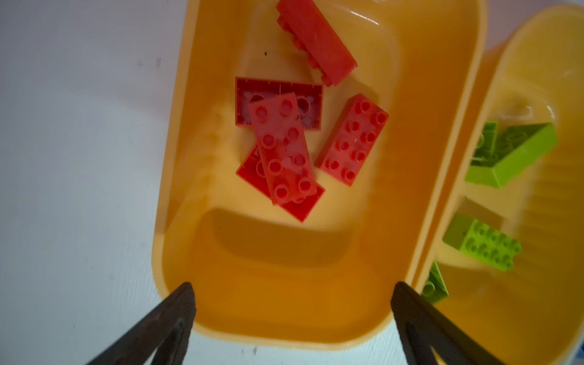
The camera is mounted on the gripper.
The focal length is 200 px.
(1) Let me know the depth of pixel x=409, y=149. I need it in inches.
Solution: approx. 6.2 in
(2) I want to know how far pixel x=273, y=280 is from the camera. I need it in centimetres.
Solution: approx. 17.9 cm
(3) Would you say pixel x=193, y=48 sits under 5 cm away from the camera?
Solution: nope
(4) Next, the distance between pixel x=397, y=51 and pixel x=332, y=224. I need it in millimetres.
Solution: approx. 149 mm
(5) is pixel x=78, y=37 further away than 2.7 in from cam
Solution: yep
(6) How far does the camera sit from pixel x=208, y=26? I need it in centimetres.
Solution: approx. 11.1 cm
